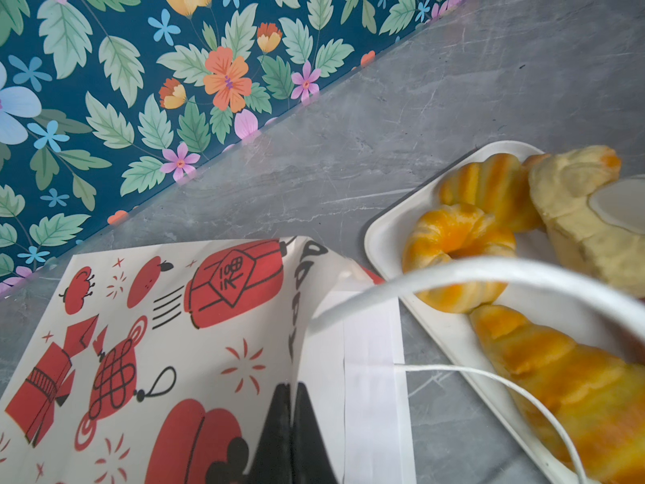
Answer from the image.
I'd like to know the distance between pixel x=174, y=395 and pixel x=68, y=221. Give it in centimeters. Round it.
approx. 39 cm
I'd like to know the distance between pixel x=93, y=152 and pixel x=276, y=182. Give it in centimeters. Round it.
approx. 25 cm
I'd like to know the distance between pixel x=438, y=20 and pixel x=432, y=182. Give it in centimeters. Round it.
approx. 36 cm
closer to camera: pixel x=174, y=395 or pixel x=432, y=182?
pixel x=174, y=395
